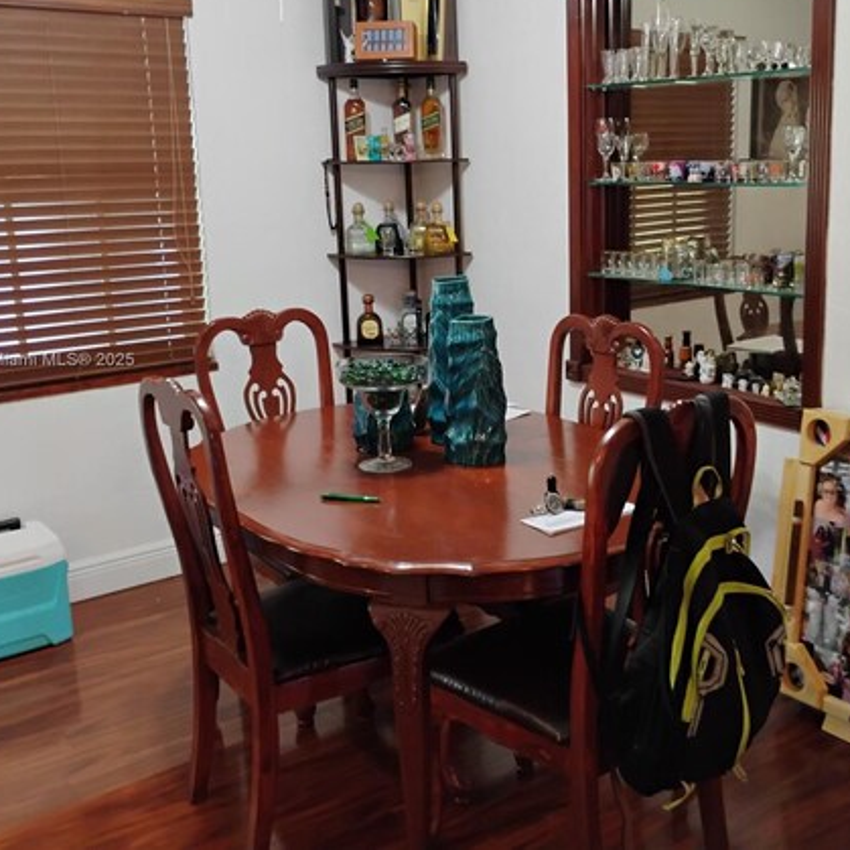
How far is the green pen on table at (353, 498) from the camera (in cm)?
218.4
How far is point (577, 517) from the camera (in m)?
1.999
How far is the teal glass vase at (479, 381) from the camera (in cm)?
235.0
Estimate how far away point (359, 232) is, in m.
3.998
